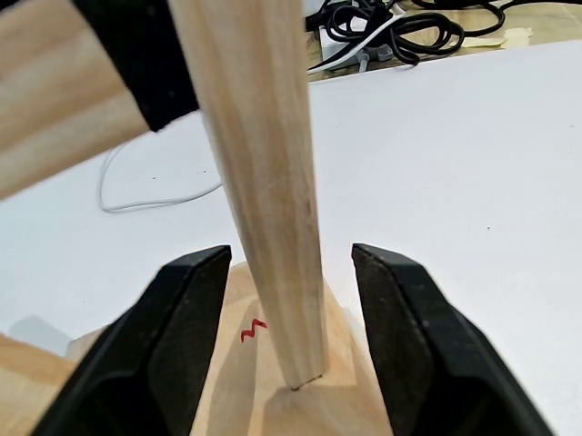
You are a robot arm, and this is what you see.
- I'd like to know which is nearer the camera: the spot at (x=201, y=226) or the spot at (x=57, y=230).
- the spot at (x=201, y=226)
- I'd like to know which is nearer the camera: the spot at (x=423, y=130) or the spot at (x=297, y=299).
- the spot at (x=297, y=299)
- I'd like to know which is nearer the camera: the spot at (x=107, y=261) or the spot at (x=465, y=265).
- the spot at (x=465, y=265)
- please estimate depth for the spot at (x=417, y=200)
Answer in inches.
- 6.7 in
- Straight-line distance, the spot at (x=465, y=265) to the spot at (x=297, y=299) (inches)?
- 3.8 in
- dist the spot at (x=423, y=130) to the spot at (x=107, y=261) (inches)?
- 10.3 in
